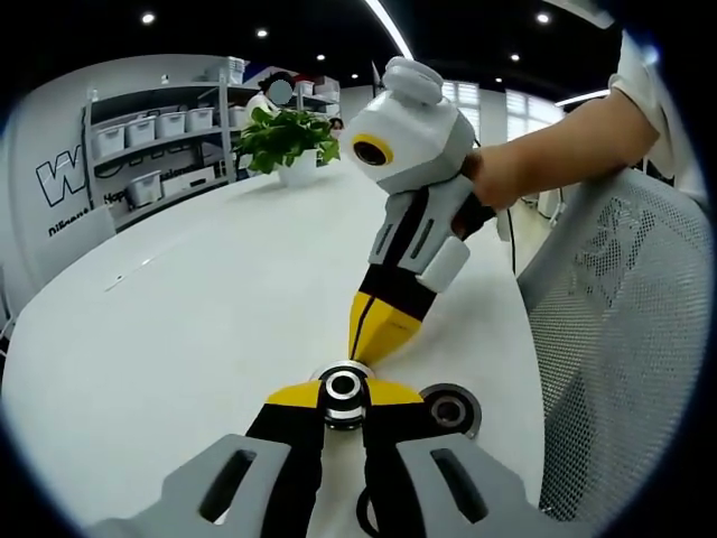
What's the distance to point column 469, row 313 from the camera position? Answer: 19.6 centimeters
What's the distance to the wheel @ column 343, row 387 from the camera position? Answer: 12.2 centimeters
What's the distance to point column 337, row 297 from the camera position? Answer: 22.3 centimeters
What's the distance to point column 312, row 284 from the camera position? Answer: 24.4 centimeters
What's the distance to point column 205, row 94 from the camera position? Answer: 167.3 centimeters
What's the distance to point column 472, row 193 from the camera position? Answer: 14.1 centimeters
